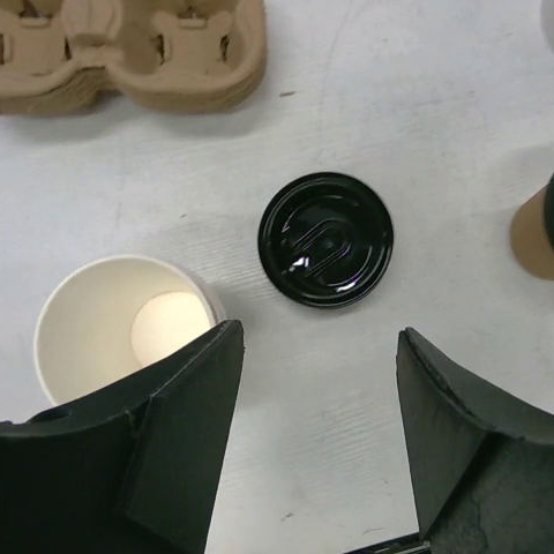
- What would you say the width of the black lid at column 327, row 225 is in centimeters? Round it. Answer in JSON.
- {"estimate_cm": 9}
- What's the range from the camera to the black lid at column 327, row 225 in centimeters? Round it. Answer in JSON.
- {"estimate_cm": 31}
